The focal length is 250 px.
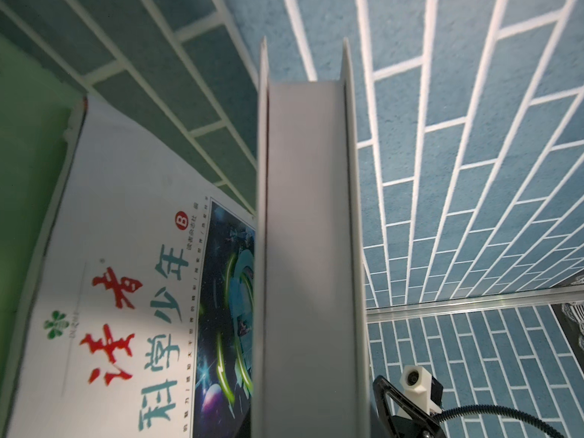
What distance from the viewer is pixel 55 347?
94mm

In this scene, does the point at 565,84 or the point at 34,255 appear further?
the point at 565,84

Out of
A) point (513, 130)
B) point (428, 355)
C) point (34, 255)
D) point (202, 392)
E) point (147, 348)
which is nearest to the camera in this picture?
point (34, 255)

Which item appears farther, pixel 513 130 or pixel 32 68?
pixel 513 130

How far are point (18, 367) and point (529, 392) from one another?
35.19 inches

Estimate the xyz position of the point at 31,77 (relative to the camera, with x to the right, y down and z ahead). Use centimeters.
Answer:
(-10.6, -5.4, 11.6)

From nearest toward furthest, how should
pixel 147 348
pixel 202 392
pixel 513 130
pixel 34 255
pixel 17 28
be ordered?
pixel 34 255, pixel 147 348, pixel 202 392, pixel 17 28, pixel 513 130

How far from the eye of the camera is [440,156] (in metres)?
0.259

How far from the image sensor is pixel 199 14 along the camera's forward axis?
17.2 centimetres

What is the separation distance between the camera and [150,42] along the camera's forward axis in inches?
7.35

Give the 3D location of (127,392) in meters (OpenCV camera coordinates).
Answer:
(-0.073, 0.073, 0.114)

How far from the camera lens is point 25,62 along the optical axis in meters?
0.116

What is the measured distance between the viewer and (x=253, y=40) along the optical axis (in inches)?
7.21

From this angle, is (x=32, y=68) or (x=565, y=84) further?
(x=565, y=84)

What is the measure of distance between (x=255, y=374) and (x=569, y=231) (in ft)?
1.792

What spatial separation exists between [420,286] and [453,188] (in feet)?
1.233

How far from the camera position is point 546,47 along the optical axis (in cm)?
17.5

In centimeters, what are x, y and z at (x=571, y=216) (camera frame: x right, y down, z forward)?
(40.5, -0.3, 33.8)

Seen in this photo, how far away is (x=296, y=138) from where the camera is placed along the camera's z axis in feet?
0.291

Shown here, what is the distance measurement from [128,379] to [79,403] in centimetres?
2.0

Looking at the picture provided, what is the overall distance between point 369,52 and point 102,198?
186 millimetres

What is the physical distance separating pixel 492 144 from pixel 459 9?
0.137 metres

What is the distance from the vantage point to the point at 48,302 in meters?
0.096
